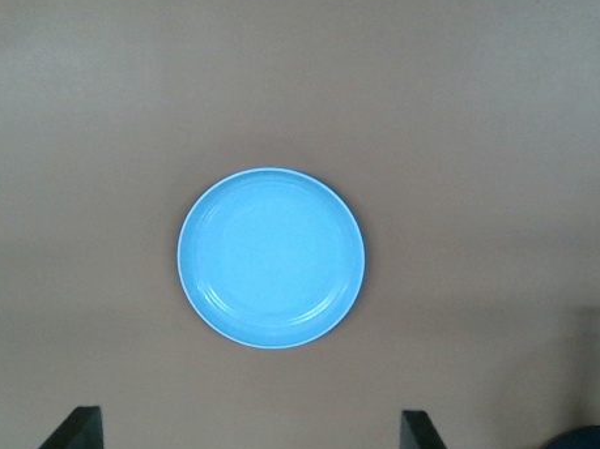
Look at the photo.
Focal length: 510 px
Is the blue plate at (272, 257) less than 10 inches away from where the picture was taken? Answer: No
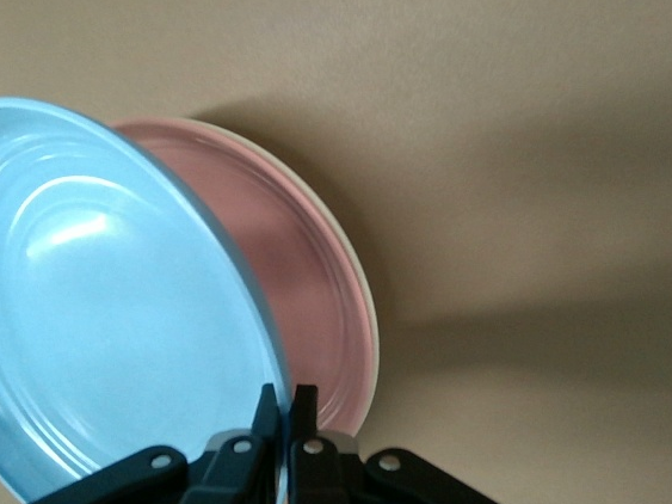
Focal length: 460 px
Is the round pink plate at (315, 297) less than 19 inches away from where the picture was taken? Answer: Yes
